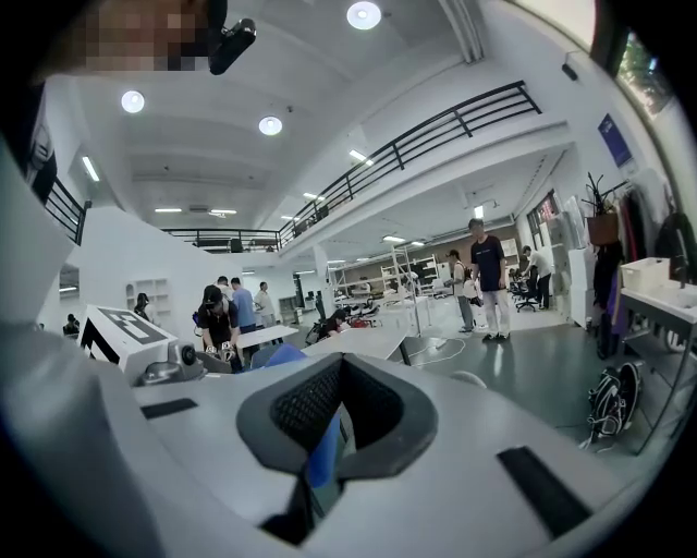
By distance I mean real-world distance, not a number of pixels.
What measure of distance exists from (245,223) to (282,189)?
153.07 inches

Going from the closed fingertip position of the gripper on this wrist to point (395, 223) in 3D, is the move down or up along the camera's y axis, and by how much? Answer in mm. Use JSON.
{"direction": "up", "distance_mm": 1456}

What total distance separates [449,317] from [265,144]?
23.800ft

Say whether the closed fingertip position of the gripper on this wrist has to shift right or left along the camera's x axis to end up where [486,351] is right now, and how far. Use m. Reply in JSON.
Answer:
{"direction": "right", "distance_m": 1.771}

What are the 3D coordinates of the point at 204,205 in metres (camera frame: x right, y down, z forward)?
(-6.203, -2.940, 5.521)

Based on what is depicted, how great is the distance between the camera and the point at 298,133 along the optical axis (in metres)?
3.710

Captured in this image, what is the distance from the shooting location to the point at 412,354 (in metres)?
2.109

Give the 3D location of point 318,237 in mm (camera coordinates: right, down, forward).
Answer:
(-746, -945, 4223)

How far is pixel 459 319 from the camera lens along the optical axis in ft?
12.034

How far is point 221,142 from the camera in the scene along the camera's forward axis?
3236mm

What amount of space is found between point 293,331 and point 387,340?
46.19 inches

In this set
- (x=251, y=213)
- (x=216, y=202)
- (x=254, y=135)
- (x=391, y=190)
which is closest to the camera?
(x=391, y=190)

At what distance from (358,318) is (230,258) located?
14.282 ft

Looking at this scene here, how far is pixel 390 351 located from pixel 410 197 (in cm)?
246.4

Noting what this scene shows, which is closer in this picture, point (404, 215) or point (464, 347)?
point (464, 347)

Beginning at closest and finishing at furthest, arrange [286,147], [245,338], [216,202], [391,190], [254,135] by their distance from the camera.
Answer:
[245,338] < [391,190] < [254,135] < [286,147] < [216,202]

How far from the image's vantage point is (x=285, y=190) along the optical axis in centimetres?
568.9

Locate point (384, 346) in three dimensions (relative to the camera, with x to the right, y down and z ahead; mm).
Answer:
(249, 480, 1015)

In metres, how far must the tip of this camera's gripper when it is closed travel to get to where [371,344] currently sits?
1.093

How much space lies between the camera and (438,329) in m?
3.403

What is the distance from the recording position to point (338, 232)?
3790 mm

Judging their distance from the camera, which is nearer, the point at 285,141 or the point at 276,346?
the point at 276,346

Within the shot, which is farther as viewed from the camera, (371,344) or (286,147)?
(286,147)

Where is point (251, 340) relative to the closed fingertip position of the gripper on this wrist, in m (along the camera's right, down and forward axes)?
(-1.100, 0.727, 1.561)

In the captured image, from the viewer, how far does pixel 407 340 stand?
103.37 inches

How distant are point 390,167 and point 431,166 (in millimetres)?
1035

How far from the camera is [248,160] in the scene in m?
4.262
